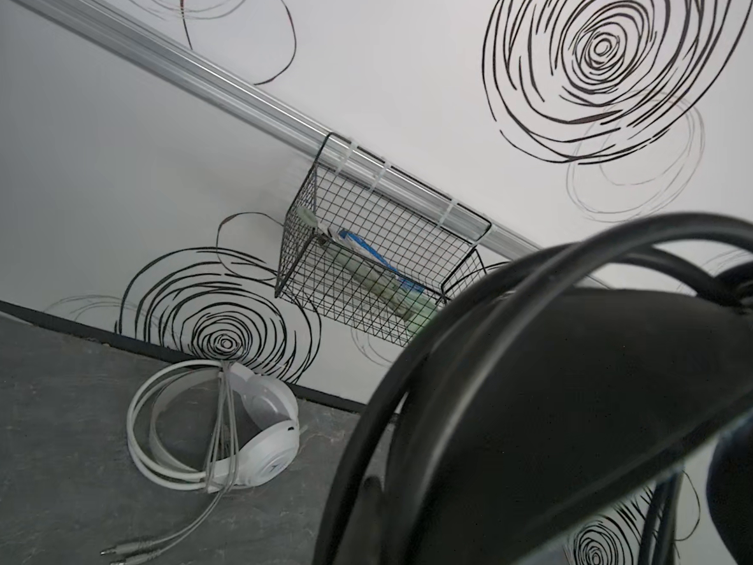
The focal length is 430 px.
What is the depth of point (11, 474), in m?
0.468
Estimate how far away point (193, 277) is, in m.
0.655
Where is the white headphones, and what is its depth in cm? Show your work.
Location: (271, 407)
Edges: (125, 426), (298, 426)
Apparent size = 298 − 125 = 173 px
Actual size ≈ 22.4 cm
Depth = focal length × actual size ÷ apparent size = 430 × 22.4 ÷ 173 = 55.7 cm
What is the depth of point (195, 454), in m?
0.590
